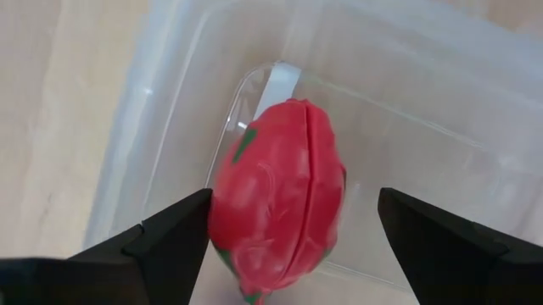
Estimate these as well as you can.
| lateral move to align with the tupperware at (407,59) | 4.9 cm right |
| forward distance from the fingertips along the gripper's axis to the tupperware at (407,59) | 3.2 cm |
